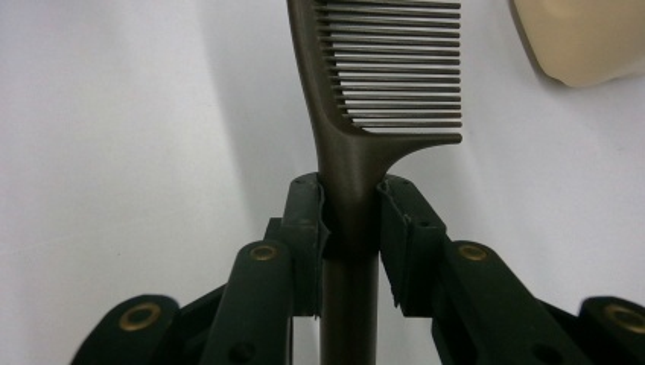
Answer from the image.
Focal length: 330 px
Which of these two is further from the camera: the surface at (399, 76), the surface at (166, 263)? the surface at (166, 263)
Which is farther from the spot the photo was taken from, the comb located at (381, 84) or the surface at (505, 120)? the surface at (505, 120)
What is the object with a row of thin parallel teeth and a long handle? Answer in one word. Comb
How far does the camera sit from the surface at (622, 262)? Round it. around 16 cm
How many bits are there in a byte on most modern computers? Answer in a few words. Eight bits
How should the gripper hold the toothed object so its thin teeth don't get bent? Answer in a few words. Grip it by the handle
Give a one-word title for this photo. Grip
